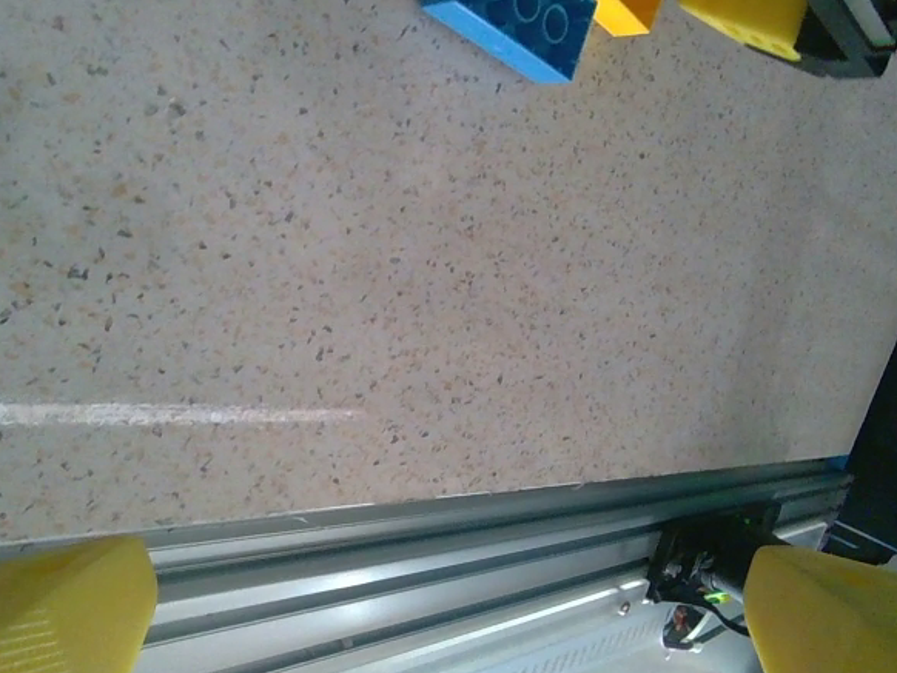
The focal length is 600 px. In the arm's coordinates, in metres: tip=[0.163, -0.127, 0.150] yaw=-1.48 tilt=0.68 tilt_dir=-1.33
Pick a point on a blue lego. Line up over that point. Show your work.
Blue lego: at (534, 26)
Going straight down, the gripper lands at: (183, 333)
Offset right in the image: about 0.132 m
Offset up in the image: about 0.097 m
Image right, in the arm's axes = (cos(yaw), sin(yaw)) = (cos(-1.48), sin(-1.48)) = (0.091, -0.996)
Image up, in the arm's axes = (-sin(yaw), cos(yaw)) = (0.996, 0.091)
Move = offset right * image right + offset up * image up = 0.132 * (0.091, -0.996) + 0.097 * (0.996, 0.091) = (0.109, -0.123) m
Target = tip + move = (0.163, -0.127) + (0.109, -0.123) = (0.272, -0.250) m
Length of the move = sqrt(0.109^2 + (-0.123)^2) = 0.164 m
Already lined up (within 0.02 m)? 0.164 >= 0.02, so no
